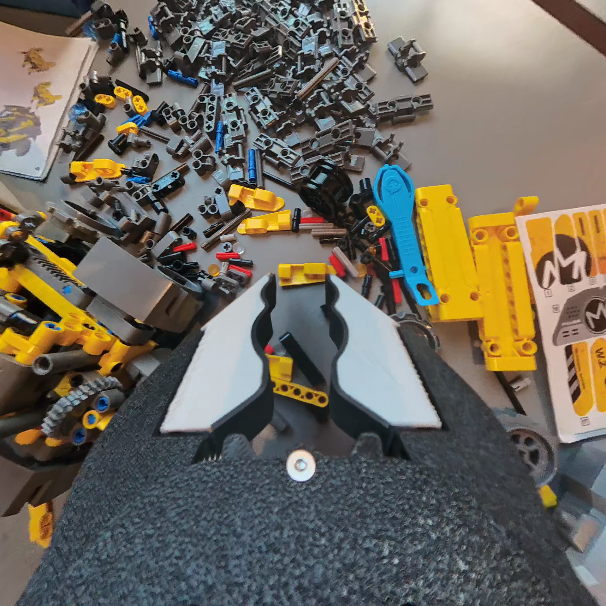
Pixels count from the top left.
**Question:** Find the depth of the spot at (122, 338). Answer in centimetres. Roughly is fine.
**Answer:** I'd estimate 12 cm.

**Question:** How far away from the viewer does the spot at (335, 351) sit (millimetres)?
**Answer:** The depth is 164 mm.

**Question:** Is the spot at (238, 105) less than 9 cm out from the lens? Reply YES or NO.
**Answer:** NO

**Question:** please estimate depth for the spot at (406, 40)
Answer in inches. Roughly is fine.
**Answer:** Roughly 7 in.

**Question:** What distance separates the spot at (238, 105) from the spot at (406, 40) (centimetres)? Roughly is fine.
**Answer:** approx 13 cm

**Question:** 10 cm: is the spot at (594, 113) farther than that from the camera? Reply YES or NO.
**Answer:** YES

